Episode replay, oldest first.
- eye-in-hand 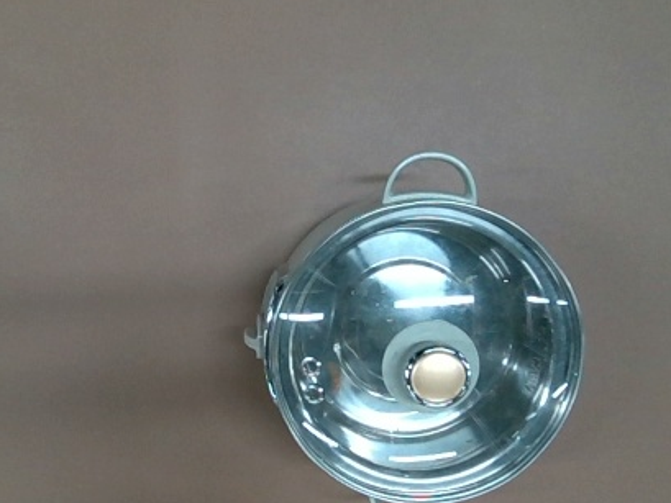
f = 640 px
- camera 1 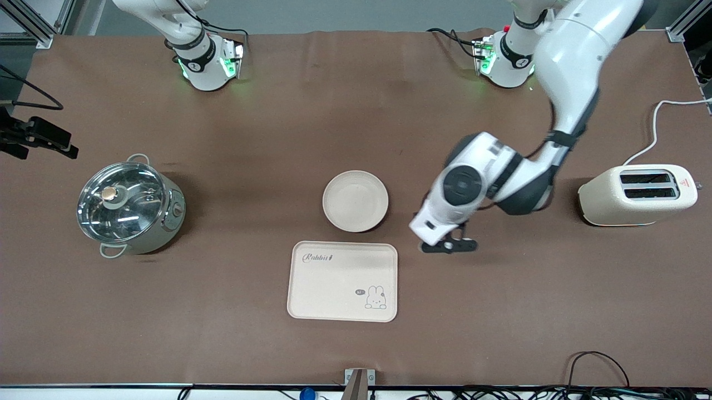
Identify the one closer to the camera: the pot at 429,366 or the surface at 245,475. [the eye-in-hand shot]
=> The pot at 429,366
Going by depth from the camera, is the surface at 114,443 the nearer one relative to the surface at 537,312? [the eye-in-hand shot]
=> No
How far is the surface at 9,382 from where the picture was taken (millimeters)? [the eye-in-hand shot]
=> 608 mm
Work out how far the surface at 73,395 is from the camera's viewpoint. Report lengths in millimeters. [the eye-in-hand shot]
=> 611 mm
